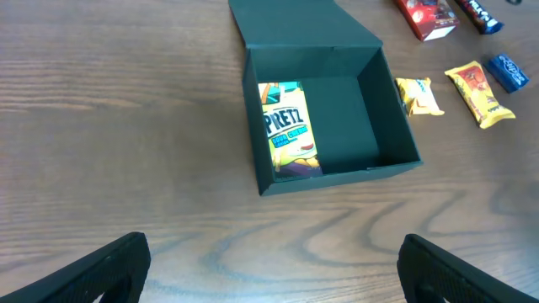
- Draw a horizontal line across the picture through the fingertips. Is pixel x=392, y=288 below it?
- Yes.
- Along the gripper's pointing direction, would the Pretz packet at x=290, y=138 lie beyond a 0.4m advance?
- no
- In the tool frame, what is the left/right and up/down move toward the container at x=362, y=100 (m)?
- Aligning the claw with the container at x=362, y=100 in the tool frame takes 0.15m to the right and 0.05m down.
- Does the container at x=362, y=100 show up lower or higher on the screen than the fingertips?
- In the photo, the container at x=362, y=100 appears higher than the fingertips.
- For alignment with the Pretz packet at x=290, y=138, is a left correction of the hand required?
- no
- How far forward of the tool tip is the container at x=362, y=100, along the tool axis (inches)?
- Around 15in to go.
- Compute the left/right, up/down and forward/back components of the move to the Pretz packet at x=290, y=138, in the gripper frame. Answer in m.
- Go 0.02m to the right, 0.07m down and 0.27m forward.
